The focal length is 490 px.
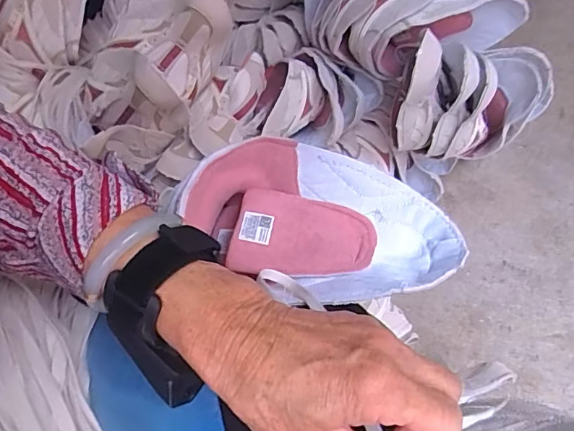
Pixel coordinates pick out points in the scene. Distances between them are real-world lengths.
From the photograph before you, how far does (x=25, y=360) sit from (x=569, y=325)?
743mm

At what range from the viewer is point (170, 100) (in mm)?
581

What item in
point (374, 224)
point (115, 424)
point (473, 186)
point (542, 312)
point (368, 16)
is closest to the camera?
point (115, 424)

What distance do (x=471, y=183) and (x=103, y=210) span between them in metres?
0.758

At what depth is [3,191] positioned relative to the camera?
0.257 m

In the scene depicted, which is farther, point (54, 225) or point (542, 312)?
point (542, 312)

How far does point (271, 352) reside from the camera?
0.225 m

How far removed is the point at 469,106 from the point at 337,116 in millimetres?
180

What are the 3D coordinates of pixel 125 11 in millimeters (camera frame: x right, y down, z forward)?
(-225, -284, 684)

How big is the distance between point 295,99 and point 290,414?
1.895 ft

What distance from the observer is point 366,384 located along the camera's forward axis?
0.682 ft

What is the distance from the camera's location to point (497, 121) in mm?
755

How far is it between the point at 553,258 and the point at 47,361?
0.766 metres

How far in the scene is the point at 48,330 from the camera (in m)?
0.320

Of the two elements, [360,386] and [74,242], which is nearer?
[360,386]

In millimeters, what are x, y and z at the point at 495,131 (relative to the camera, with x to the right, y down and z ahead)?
(332, -133, 781)

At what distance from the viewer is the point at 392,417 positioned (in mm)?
212

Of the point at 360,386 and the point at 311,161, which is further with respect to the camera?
the point at 311,161

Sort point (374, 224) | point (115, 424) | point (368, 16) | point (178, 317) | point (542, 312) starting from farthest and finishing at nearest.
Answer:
point (542, 312) > point (368, 16) > point (374, 224) > point (115, 424) > point (178, 317)

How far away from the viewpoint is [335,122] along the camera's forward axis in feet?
2.346

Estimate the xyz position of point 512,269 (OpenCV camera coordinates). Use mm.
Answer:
(364, 87, 793)

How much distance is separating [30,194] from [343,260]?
22.5cm

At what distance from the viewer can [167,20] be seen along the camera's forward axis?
64.0 centimetres
